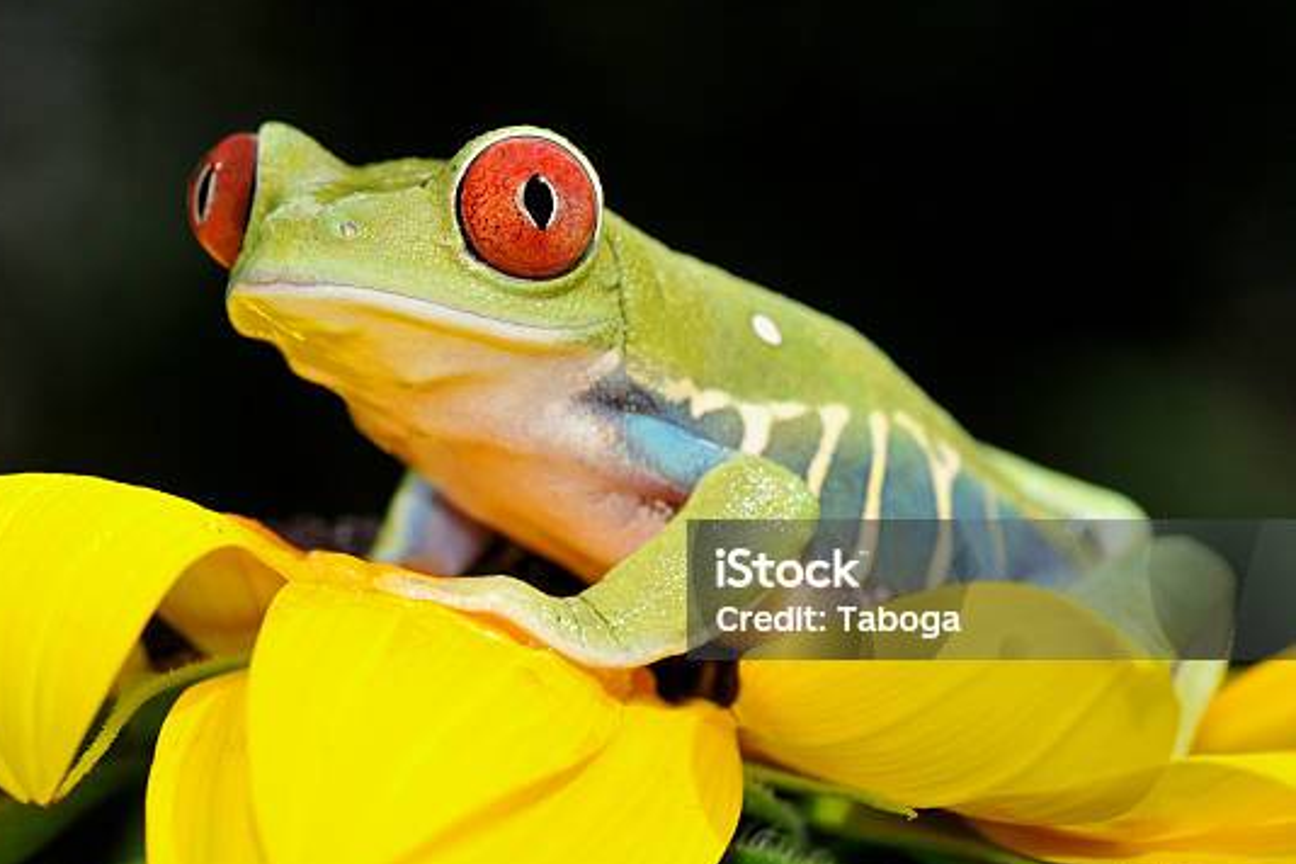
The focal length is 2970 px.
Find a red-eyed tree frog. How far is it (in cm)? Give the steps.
Location: (581, 379)
Edges: (195, 226), (1105, 554)
Span in pixels = sqrt((1105 - 195)**2 + (554 - 226)**2) = 967 px
Actual span ~ 5.4 cm
Distance from the camera = focal length * actual span / span in pixels = 2970 * 5.4 / 967 = 16.6 cm
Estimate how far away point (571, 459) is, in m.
0.17
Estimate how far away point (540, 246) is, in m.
0.15
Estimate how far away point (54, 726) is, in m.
0.12
